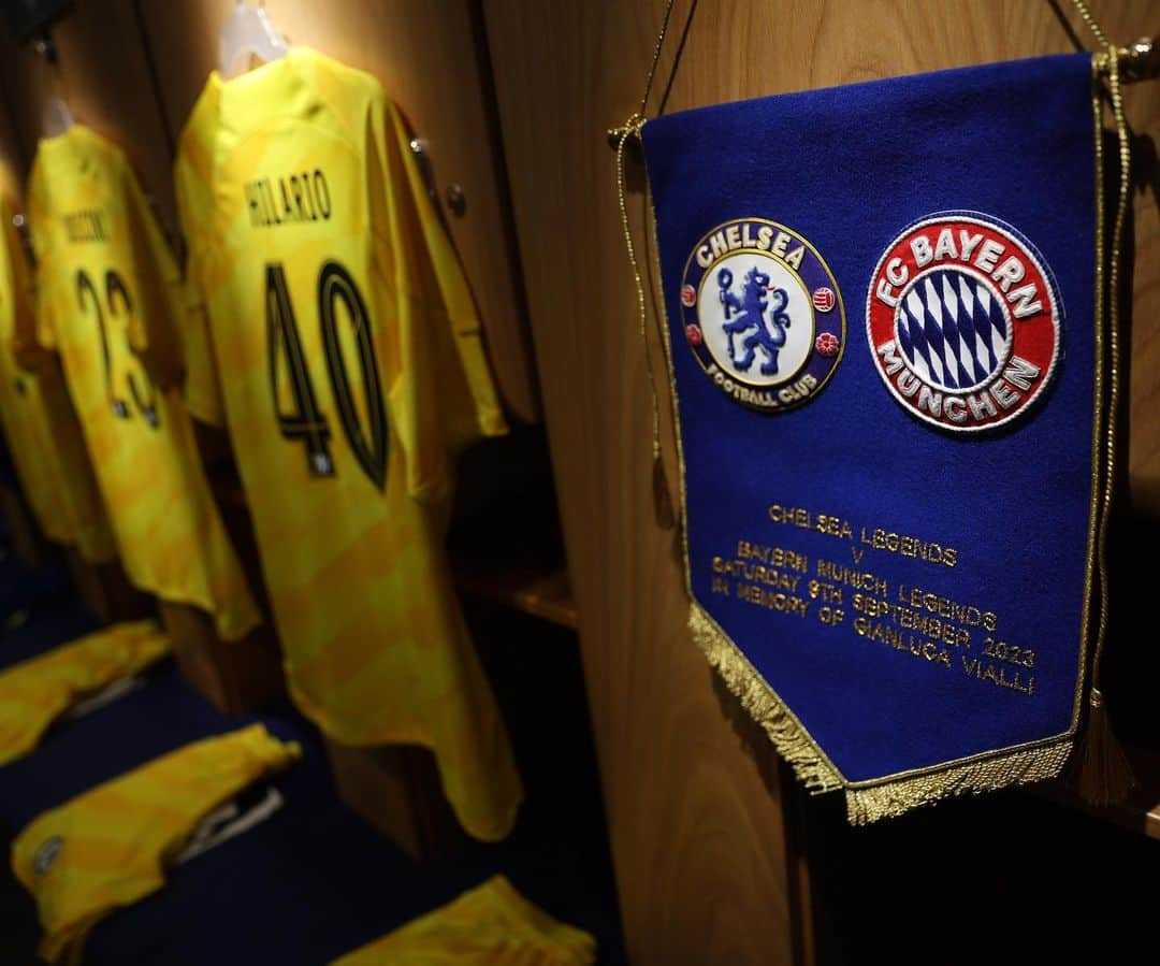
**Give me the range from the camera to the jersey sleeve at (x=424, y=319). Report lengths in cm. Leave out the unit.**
127.7

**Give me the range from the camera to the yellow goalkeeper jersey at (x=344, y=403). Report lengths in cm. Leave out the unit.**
138.2

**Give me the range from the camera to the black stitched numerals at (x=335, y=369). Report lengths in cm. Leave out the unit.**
137.4

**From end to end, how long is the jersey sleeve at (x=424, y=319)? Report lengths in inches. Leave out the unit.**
13.2

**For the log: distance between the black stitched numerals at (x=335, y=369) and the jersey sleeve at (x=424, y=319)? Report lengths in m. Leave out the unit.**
0.137

